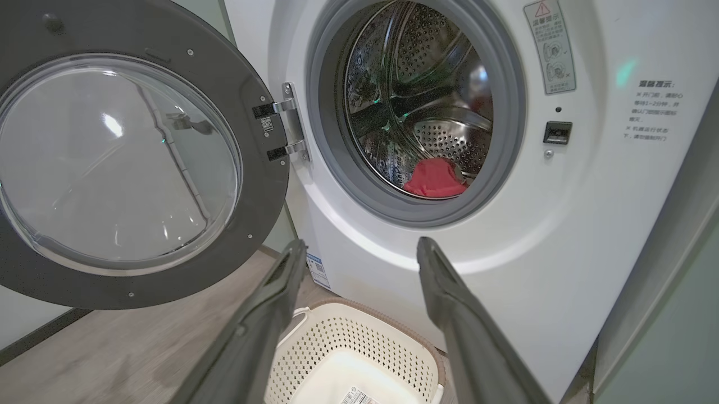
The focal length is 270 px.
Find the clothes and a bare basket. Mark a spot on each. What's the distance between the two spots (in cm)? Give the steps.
Clothes: at (435, 179), depth ≈ 52.9 cm
Bare basket: at (359, 343), depth ≈ 57.7 cm
Difference in the image plane ≈ 37.1 cm
Depth difference = 57.7 - 52.9 = 4.8 cm
Straight-line distance = √(difference in the image plane² + depth difference²) = √(37.1² + 4.8²) = 37.4 cm
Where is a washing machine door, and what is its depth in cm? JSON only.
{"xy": [118, 163], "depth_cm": 36.1}
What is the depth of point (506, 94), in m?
0.275
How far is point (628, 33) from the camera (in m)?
0.190
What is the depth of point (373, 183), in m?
0.529
